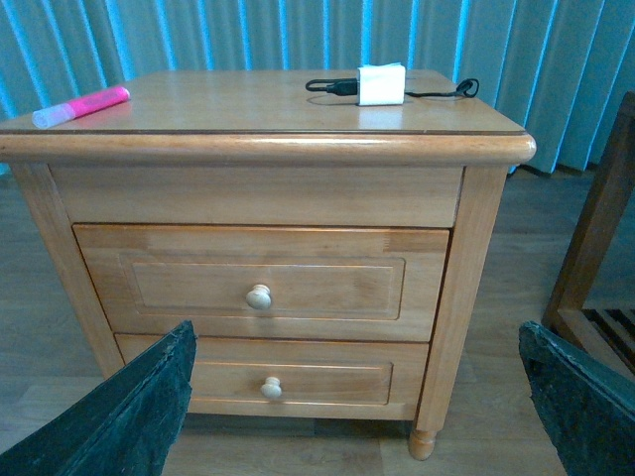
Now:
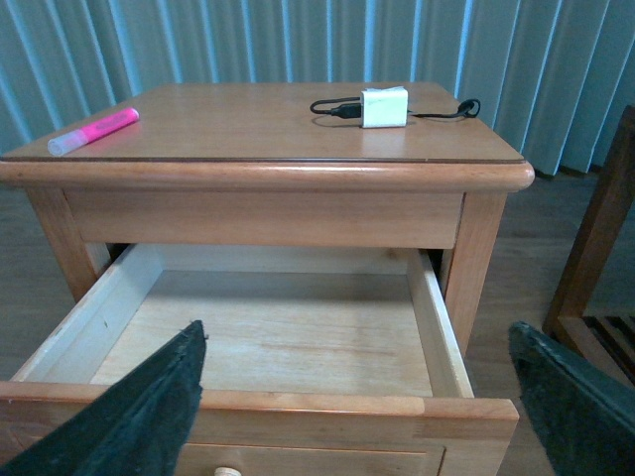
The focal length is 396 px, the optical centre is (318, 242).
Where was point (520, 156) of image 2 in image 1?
[521, 128]
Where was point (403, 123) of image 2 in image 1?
[400, 101]
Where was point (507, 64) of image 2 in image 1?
[504, 61]
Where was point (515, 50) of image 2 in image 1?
[512, 46]
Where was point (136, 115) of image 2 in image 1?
[127, 94]
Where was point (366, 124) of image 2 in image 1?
[363, 102]
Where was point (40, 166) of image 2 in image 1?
[24, 139]
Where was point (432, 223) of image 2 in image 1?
[430, 199]
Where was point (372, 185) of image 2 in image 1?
[369, 158]
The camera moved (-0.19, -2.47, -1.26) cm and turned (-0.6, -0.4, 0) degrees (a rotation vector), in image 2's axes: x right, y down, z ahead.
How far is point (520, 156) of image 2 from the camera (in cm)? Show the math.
Same point in image 1: (521, 128)
Lens distortion: small
Without the rotation = (521, 128) rotated by (0.6, 0.4, 0) degrees = (525, 123)
Parallax in y = 123 - 156 = -33 px
Pixels from centre = 123 - 242 = -119 px
Depth = (focal length * move down - pixels from centre * move ahead) / parallax = (396 * (-2.47) - (-119) * (-1.26)) / (-33) = (-978.12 - 149.94) / (-33) = -1128.06 / (-33) = 34.2 cm
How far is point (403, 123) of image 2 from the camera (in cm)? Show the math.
Same point in image 1: (400, 101)
Lens distortion: small
Without the rotation = (400, 101) rotated by (0.6, 0.4, 0) degrees = (403, 96)
Parallax in y = 96 - 123 = -27 px
Pixels from centre = 96 - 242 = -146 px
Depth = (focal length * move down - pixels from centre * move ahead) / parallax = (396 * (-2.47) - (-146) * (-1.26)) / (-27) = (-978.12 - 183.96) / (-27) = -1162.08 / (-27) = 43.0 cm
